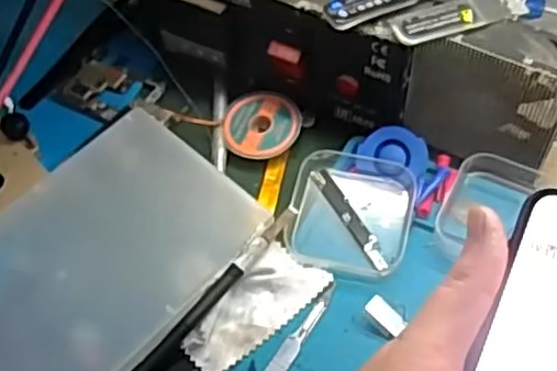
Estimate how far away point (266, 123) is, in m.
0.409
